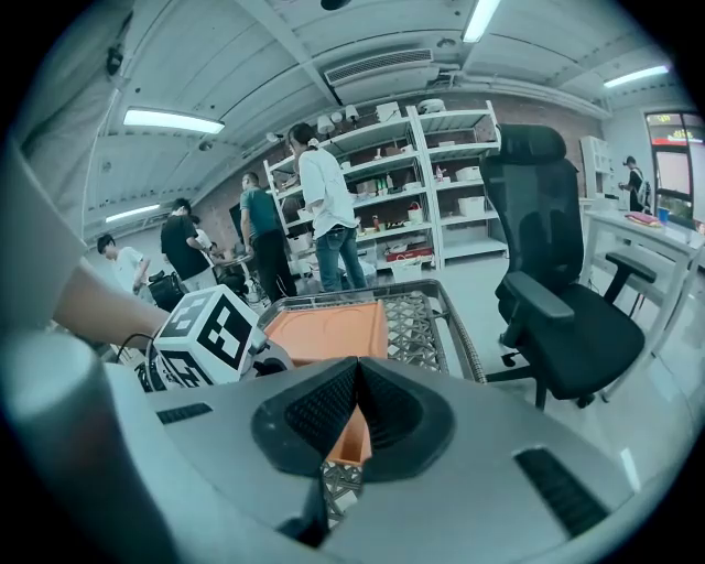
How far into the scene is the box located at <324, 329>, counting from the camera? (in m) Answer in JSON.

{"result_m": 0.29}

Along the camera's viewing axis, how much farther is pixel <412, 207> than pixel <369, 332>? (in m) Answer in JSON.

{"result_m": 1.64}

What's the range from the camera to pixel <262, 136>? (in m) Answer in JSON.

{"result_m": 2.30}

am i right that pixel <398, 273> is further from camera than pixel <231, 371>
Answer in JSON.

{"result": true}

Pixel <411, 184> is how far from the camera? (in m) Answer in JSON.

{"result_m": 1.76}

